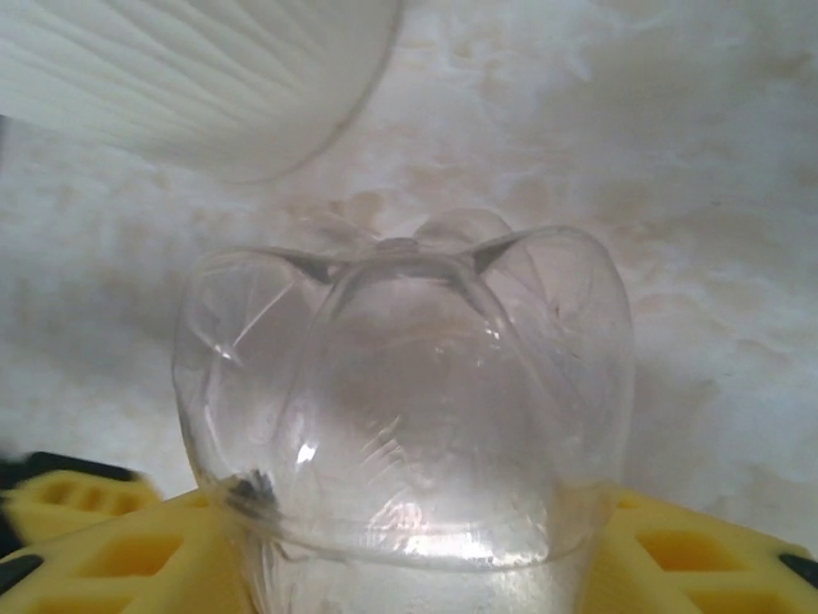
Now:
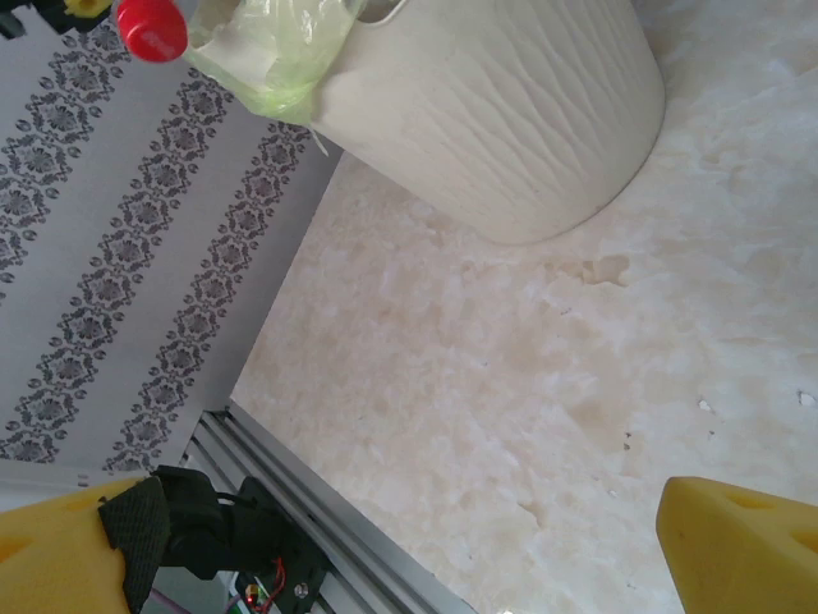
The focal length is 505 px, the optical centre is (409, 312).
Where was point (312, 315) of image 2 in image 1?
[28, 292]
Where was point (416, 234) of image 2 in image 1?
[133, 171]
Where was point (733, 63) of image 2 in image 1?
out of view
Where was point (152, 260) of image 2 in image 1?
out of view
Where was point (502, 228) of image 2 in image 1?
[218, 167]
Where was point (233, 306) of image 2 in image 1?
out of view
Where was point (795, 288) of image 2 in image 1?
[561, 229]
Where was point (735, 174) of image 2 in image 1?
[490, 73]
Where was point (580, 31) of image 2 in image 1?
out of view
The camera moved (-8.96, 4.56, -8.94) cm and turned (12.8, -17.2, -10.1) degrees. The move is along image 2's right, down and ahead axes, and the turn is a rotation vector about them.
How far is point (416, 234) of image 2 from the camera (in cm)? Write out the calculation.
Same point in image 1: (133, 171)
Lens distortion: small
Corrected for the turn = (133, 171) rotated by (-12.8, 17.2, 10.1) degrees = (328, 268)
Parallax in x = 328 − 416 = -88 px
Pixels from centre = 328 − 409 = -81 px
Depth = (focal length × move right − pixels from centre × move ahead) ÷ parallax = (505 × (-8.96) − (-81) × (-8.94)) ÷ (-88) = (-4524.8 − 724.14) ÷ (-88) = -5248.94 ÷ (-88) = 59.6 cm
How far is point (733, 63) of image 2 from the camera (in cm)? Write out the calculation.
Same point in image 1: out of view, so can't triangulate
Estimated depth ≈ 38.5 cm
